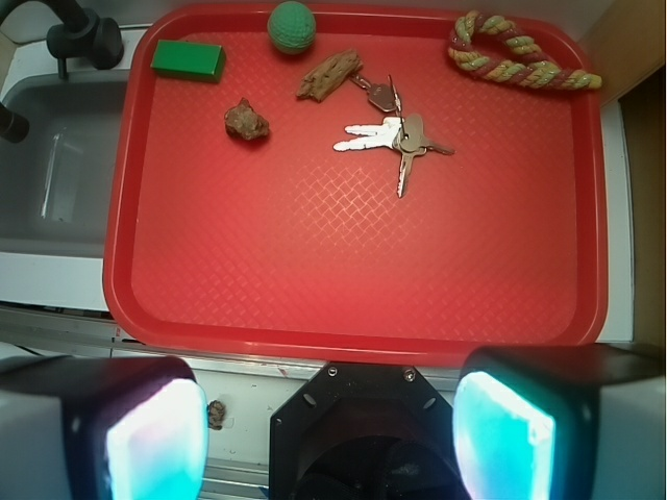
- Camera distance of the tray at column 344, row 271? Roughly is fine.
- About 11 inches.
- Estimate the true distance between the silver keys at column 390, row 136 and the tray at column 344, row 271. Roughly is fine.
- About 5 inches.
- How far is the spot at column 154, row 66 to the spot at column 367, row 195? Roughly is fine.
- About 9 inches.
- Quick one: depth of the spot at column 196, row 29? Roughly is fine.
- About 12 inches.
